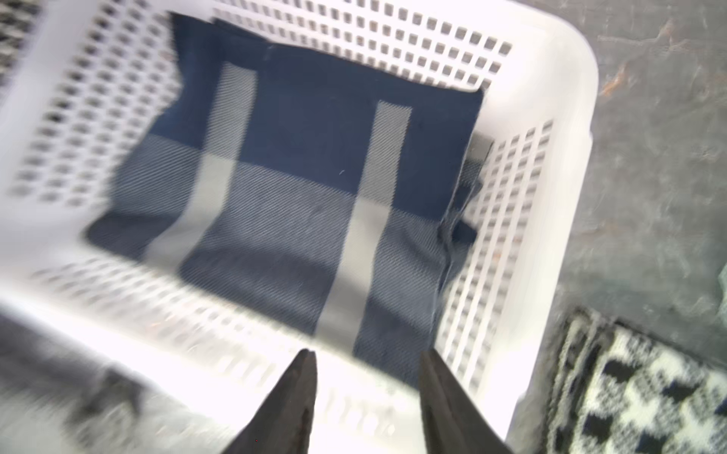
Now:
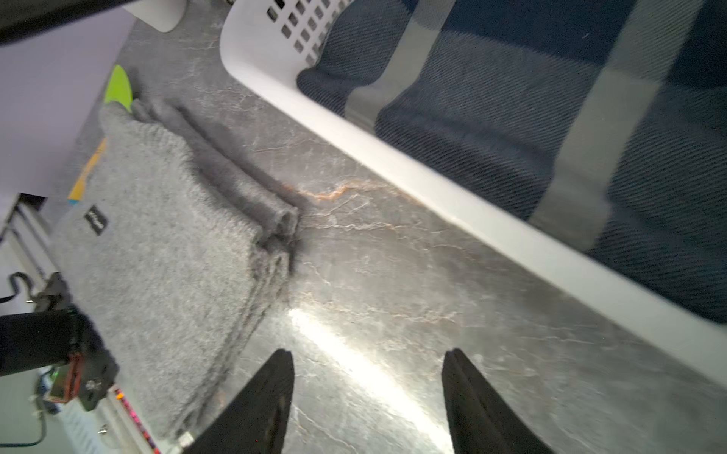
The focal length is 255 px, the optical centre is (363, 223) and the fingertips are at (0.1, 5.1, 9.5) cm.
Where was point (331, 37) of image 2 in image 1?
[123, 176]
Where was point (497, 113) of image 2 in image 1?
[292, 236]
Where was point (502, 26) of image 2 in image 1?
[284, 160]
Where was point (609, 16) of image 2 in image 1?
[355, 156]
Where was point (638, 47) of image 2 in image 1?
[375, 179]
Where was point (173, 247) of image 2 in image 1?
out of view
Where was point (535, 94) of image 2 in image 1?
[318, 217]
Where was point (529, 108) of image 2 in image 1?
[315, 230]
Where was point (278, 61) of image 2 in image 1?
[49, 227]
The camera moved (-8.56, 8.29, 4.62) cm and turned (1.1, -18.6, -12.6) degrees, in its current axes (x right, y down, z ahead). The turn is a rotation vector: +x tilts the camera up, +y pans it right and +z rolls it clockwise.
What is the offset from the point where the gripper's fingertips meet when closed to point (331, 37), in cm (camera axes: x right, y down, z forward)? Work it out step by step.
Same point in image 1: (123, 176)
Lens distortion: small, but non-square pixels can throw off triangulation
Estimated depth ~ 20.8 cm
Right of the camera ~ -2.6 cm
Down from the camera ~ -14.1 cm
From the fingertips = (right, down, depth) - fingertips = (-2.6, -14.1, 20.8) - (0.1, 5.1, 9.5) = (-2.7, -19.2, 11.3) cm
Between the fingers? no
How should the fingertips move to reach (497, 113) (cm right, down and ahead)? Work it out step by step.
Same point in image 1: (292, 236)
Lens distortion: small
Without the rotation = (292, 236) rotated by (-1.1, 18.6, 12.6) degrees = (374, 234)
Shift in x = 374 - 497 = -123 px
Pixels from centre = 374 - 363 = 11 px
Depth = (focal length * move right - pixels from centre * move ahead) / shift = (255 * (-8.56) - 11 * 4.62) / (-123) = (-2182.8 - 50.82) / (-123) = -2233.62 / (-123) = 18.2 cm
Right of the camera ~ 9.6 cm
Down from the camera ~ -7.3 cm
From the fingertips = (right, down, depth) - fingertips = (9.6, -7.3, 18.2) - (0.1, 5.1, 9.5) = (9.5, -12.4, 8.7) cm
Between the fingers? no
